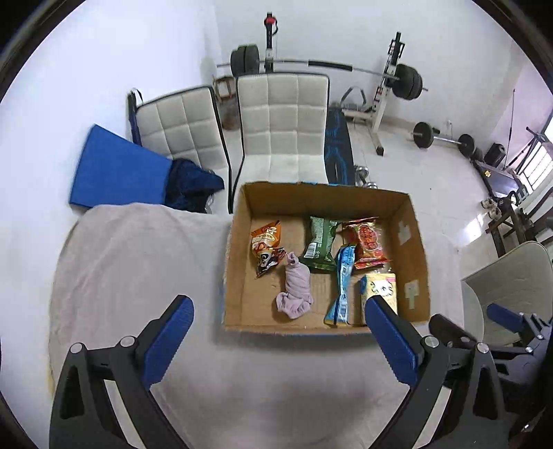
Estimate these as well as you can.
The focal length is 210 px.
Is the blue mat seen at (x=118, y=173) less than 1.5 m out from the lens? yes
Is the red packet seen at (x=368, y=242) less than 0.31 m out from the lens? no
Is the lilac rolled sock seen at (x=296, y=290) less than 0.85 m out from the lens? yes
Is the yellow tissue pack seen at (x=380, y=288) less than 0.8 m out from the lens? yes
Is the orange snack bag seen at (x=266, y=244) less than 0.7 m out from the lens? yes
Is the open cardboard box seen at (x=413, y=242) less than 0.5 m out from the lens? yes
